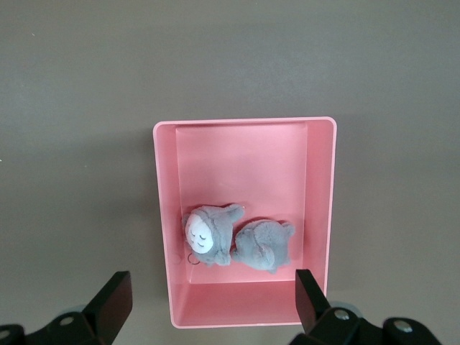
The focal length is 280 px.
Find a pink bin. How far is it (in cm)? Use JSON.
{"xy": [270, 165], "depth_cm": 47.6}
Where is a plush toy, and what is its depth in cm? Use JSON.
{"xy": [261, 242], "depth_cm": 43.1}
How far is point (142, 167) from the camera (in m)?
0.474
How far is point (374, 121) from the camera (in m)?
0.460
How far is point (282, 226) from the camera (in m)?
0.461
